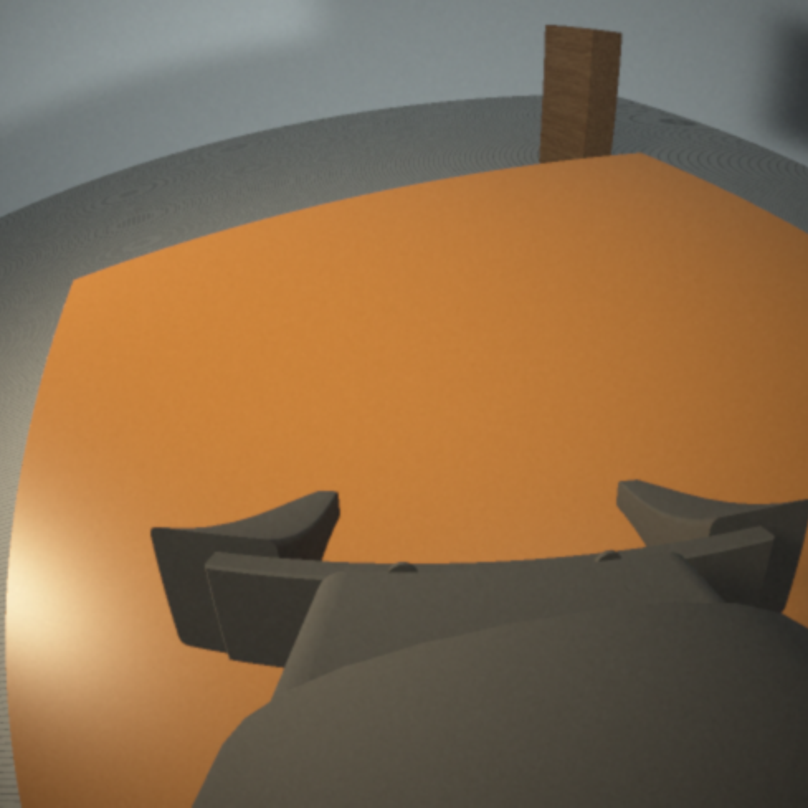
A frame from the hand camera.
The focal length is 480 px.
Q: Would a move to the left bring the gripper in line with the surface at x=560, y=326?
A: no
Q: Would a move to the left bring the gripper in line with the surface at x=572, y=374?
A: no
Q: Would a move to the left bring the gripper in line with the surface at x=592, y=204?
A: no
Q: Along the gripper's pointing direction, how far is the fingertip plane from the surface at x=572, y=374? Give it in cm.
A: Estimated 12.6 cm.
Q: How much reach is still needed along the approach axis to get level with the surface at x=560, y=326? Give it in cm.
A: The surface at x=560, y=326: 16.2 cm.
